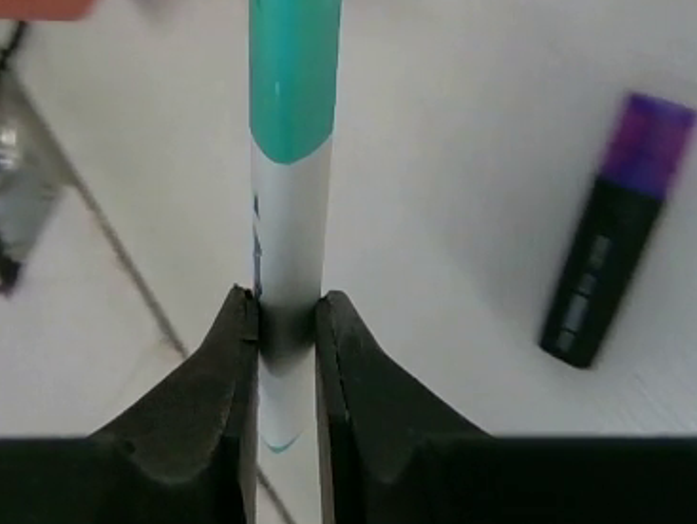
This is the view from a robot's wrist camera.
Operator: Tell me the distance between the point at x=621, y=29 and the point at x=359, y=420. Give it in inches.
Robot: 9.4 inches.
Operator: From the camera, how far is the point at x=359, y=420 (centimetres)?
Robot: 8.5 centimetres.
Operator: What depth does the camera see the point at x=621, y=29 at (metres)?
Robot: 0.277 metres.
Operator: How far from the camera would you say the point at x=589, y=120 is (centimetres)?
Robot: 28.9 centimetres.
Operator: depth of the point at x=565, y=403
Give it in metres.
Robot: 0.311 metres.
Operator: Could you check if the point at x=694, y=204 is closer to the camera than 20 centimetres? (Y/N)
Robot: N.
